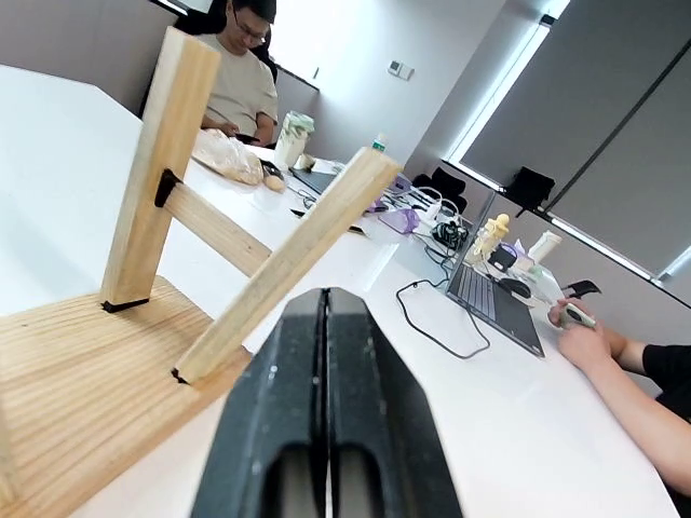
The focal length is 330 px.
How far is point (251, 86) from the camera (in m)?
1.316
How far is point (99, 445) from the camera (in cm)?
18.5
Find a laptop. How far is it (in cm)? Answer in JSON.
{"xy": [473, 290], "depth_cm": 72.4}
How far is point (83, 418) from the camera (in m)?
0.190
